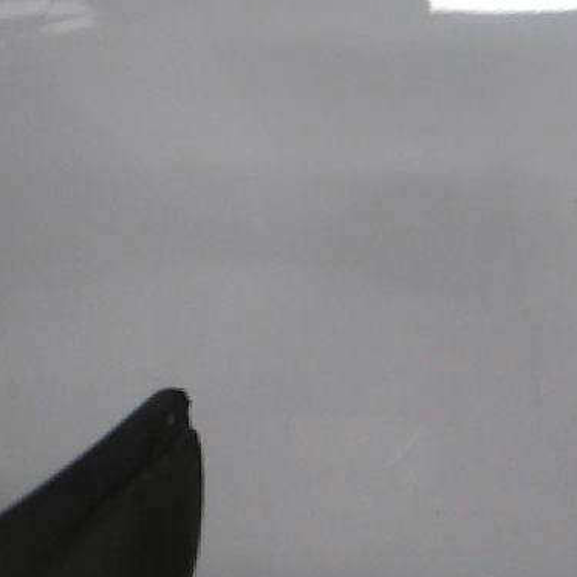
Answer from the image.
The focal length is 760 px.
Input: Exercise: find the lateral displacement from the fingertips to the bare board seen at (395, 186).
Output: Approximately 0.002 metres to the left.
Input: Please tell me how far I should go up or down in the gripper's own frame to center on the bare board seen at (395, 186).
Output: Move 0.033 metres down.
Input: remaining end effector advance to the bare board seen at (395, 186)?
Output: I'd say 0.237 metres.
